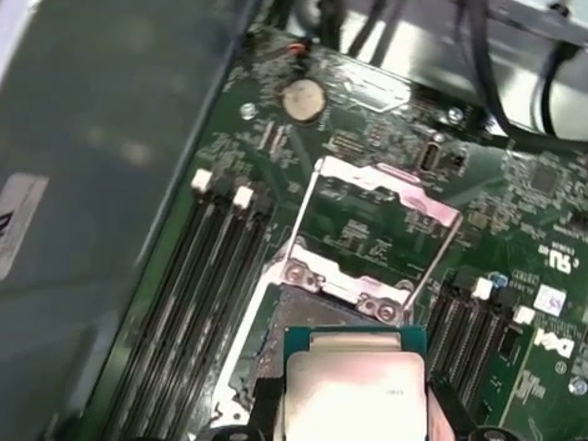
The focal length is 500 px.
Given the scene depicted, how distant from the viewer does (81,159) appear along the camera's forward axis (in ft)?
0.509

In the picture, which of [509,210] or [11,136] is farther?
[509,210]

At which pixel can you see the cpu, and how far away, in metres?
(348, 419), 0.150 metres

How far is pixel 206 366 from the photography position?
0.239m

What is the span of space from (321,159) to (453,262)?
0.265 feet

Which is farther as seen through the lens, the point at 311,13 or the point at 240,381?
the point at 311,13

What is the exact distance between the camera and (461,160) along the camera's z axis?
9.01 inches

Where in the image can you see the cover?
(412, 195)

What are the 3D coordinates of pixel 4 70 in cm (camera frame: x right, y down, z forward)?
(-5.5, -2.8, 9.5)

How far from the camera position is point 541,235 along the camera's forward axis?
23.1 cm

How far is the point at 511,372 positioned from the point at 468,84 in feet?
0.465

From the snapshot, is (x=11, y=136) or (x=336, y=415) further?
(x=336, y=415)

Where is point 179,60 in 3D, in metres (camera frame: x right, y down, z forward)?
(-0.044, -0.062, 0.191)

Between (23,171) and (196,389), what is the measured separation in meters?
0.144

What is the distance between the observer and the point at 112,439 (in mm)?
242

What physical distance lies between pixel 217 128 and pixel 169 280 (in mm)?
77

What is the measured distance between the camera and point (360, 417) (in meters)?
0.150

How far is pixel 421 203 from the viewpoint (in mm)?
233

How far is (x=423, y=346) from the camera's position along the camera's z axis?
0.157 metres
